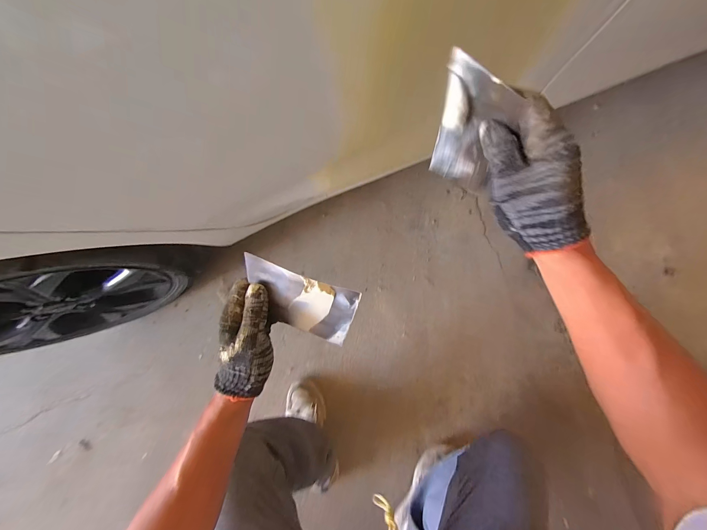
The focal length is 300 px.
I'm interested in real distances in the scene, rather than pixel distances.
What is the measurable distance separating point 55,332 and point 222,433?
586 mm

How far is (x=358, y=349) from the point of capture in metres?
0.864

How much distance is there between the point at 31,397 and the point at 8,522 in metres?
0.240

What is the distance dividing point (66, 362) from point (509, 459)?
37.79 inches

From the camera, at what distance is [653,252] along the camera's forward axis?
0.897 meters

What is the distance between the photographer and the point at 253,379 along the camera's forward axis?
0.306 metres

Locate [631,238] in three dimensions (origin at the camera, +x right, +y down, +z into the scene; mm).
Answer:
(849, -81, 915)

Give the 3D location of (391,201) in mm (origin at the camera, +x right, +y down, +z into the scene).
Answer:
(122, -203, 953)

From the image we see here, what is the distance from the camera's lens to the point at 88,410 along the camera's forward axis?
0.721m

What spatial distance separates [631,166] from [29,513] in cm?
176.3

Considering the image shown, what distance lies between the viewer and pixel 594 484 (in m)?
0.777

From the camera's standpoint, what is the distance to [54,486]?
0.657 m

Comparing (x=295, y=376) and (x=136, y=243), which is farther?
(x=295, y=376)

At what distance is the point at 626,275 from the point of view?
3.054 ft

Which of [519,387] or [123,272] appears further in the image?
[519,387]

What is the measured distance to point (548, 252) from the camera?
0.817 ft

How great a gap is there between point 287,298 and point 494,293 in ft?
2.532

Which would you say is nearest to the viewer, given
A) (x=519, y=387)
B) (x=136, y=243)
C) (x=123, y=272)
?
(x=136, y=243)

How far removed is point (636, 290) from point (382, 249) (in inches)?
31.39

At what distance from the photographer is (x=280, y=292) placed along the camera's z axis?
327 millimetres

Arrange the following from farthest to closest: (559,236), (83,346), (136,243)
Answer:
(83,346)
(136,243)
(559,236)

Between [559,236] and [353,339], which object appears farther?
[353,339]

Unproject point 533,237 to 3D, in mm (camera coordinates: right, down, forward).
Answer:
(149, -23, 249)
